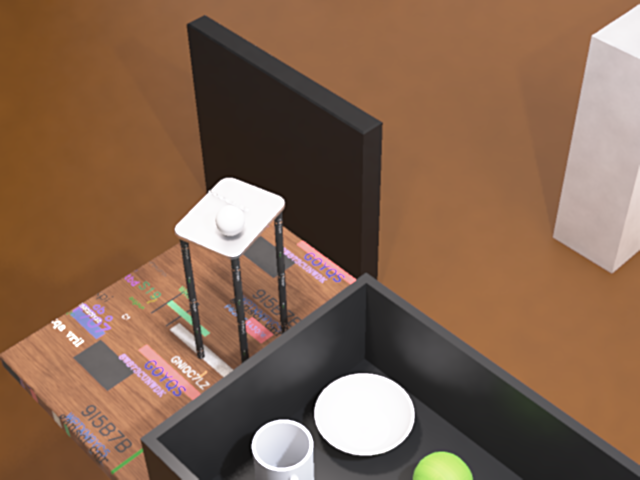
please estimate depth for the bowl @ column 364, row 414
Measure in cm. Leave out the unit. 151
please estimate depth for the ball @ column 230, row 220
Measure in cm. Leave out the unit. 138
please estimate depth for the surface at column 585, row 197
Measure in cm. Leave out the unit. 260
